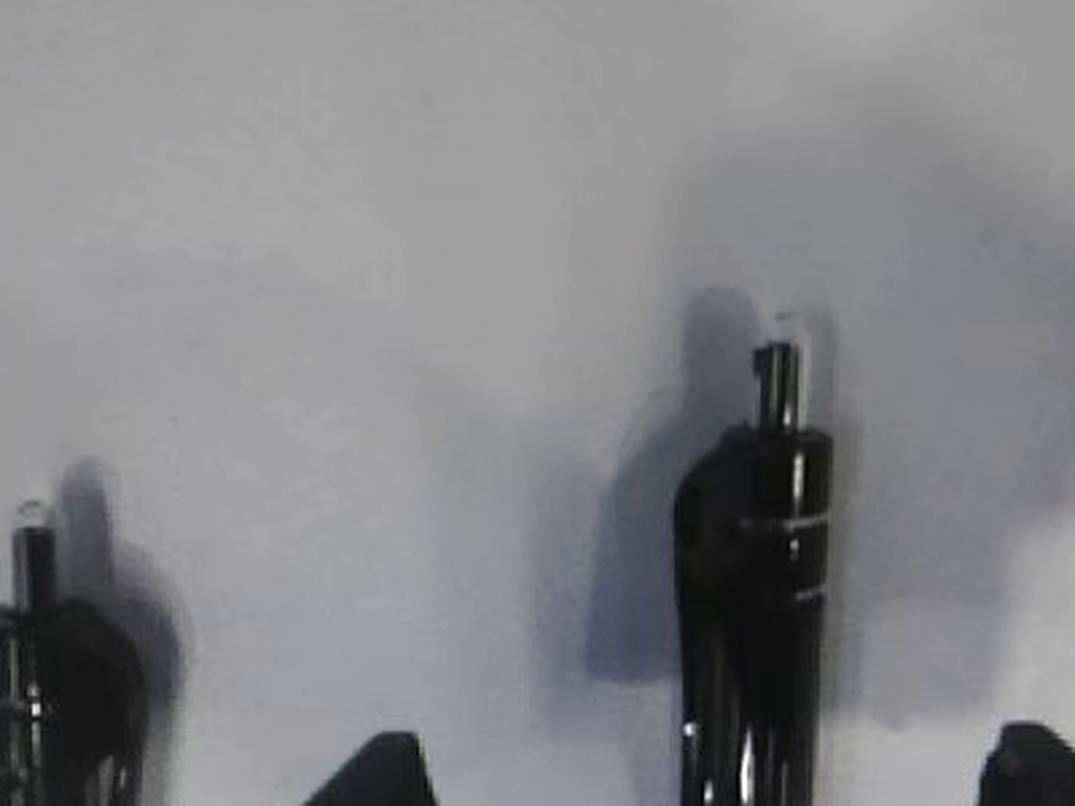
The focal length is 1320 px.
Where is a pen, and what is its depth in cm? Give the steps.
Location: (753, 501)
Endpoints: (684, 761), (813, 767)
Span in pixels = sqrt((813 - 684)^2 + (767 - 761)^2) = 129 px
Actual span ≈ 1.4 cm
Depth = focal length * actual span / span in pixels = 1320 * 1.4 / 129 = 14.3 cm
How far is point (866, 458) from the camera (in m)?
0.139
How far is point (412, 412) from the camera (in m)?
0.140
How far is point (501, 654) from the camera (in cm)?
14.6
